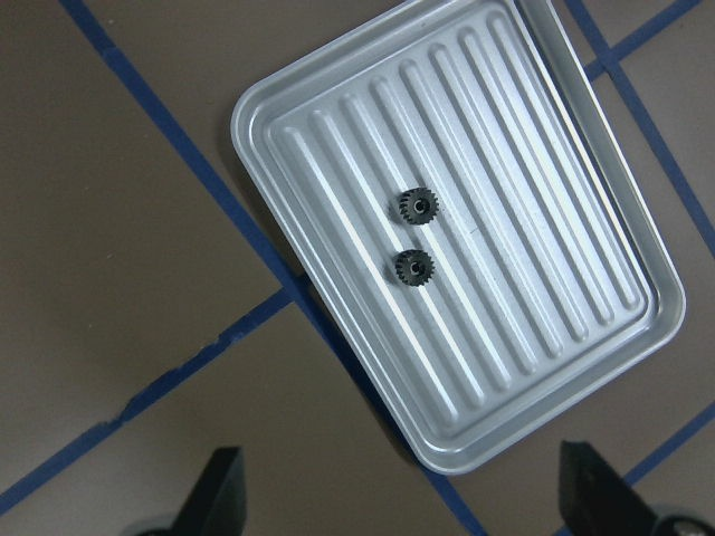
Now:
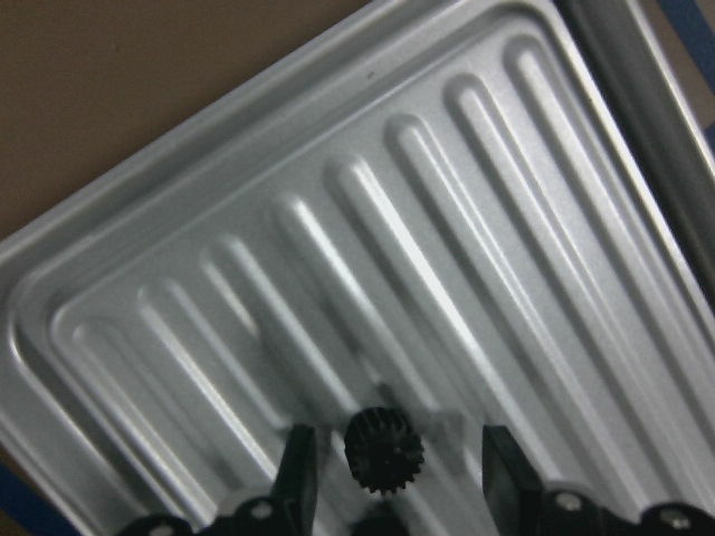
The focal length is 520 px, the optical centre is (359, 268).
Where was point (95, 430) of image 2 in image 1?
[283, 181]
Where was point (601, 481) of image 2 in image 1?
[527, 243]
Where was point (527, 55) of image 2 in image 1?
[498, 20]
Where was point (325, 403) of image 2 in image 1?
[391, 182]
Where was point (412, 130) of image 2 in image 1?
[441, 51]
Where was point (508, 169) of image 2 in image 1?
[486, 74]
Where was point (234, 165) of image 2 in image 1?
[358, 60]
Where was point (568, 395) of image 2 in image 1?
[511, 194]
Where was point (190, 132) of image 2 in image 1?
[344, 40]
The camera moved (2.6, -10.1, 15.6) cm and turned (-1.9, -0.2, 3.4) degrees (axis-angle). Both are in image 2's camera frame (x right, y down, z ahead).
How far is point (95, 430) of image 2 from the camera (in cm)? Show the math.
Match in image 1: (283, 181)
Lens distortion: small
With the camera's turn undone = (283, 181) rotated by (1.9, 0.2, -3.4) degrees = (279, 168)
Parallax in y = 168 - 430 = -262 px
Pixels from centre = 168 - 268 = -100 px
Depth = (focal length · move down - pixels from centre · move ahead) / parallax = (520 · (-10.1) - (-100) · 15.6) / (-262) = (-5252 - (-1560)) / (-262) = -3692 / (-262) = 14.1 cm
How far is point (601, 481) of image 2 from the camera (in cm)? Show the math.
Match in image 1: (527, 243)
Lens distortion: small
With the camera's turn undone = (527, 243) rotated by (1.9, 0.2, -3.4) degrees = (527, 216)
Parallax in y = 216 - 481 = -265 px
Pixels from centre = 216 - 268 = -52 px
Depth = (focal length · move down - pixels from centre · move ahead) / parallax = (520 · (-10.1) - (-52) · 15.6) / (-265) = (-5252 - (-811.2)) / (-265) = -4440.8 / (-265) = 16.8 cm
